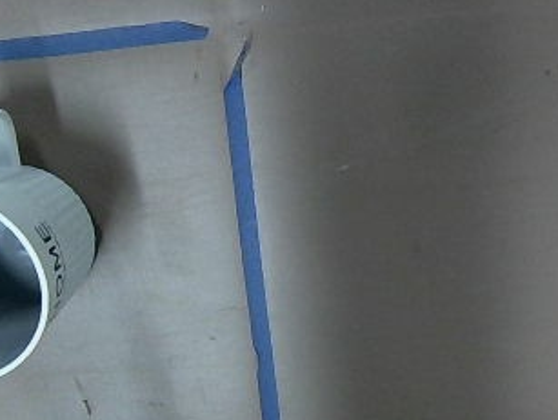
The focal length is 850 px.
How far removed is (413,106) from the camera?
16.79 inches

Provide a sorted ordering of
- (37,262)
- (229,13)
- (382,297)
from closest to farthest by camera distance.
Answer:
(37,262) → (229,13) → (382,297)

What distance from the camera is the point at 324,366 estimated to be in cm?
46.2

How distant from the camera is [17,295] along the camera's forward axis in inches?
17.77

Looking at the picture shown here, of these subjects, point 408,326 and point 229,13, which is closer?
point 229,13

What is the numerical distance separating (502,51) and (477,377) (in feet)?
0.571

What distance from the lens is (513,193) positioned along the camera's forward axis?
435 millimetres

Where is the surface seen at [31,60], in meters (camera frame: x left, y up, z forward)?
(0.122, 0.073, 0.430)

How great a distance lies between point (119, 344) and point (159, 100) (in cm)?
13.5

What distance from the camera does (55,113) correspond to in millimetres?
436

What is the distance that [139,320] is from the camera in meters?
0.461

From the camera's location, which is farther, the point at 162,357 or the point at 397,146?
the point at 162,357

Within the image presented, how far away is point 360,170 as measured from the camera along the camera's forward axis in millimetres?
435

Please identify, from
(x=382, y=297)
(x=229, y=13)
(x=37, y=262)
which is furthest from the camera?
(x=382, y=297)

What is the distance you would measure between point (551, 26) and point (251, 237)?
0.595ft

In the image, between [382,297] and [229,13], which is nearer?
[229,13]

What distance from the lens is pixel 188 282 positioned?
454 millimetres

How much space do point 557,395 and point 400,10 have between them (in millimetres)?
225

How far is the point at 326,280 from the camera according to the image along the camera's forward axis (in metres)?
0.450

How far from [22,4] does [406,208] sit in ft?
0.700

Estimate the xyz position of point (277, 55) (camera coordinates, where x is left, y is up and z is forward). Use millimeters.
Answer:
(1, 75, 424)

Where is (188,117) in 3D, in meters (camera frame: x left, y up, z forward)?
(0.045, 0.046, 0.433)

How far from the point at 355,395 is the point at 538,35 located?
0.211m
